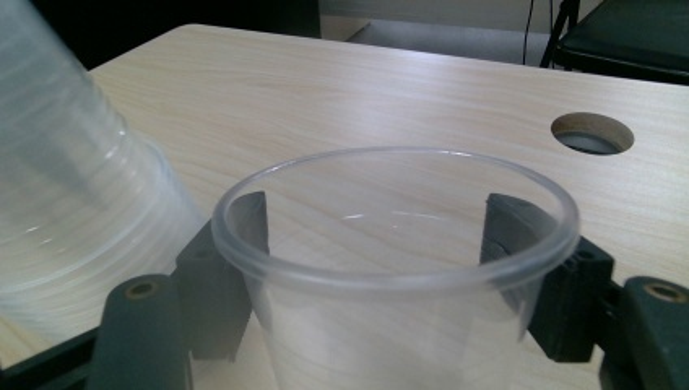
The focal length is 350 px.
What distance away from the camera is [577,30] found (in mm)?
840

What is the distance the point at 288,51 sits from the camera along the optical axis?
41.7 cm

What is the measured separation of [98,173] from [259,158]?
176 mm

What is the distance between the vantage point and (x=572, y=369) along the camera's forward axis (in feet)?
0.464

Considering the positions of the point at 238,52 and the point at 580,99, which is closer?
the point at 580,99

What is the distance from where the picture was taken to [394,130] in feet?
0.910

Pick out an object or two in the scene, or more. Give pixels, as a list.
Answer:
- single clear cup (390, 342)

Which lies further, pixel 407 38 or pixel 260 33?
pixel 407 38

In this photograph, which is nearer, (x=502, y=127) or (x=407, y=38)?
(x=502, y=127)

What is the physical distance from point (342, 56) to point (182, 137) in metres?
0.189

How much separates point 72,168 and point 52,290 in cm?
3.9

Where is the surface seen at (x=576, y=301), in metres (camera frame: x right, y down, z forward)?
(0.049, 0.022, 0.073)

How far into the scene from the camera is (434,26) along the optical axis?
170.0 centimetres

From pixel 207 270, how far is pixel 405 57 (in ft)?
1.120

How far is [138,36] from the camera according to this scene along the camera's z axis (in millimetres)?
760

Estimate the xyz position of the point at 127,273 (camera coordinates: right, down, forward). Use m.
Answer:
(-0.071, 0.026, 0.114)

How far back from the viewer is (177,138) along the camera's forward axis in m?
0.311

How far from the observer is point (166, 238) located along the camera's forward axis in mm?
123
